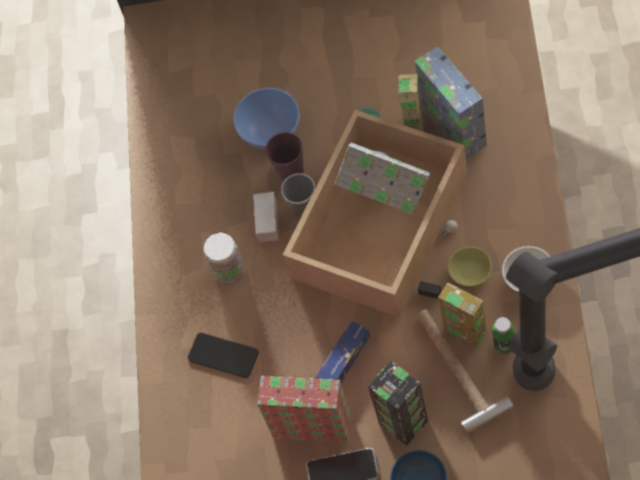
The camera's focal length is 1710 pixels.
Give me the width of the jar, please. 0.07m
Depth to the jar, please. 3.65m
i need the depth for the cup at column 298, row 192 3.80m
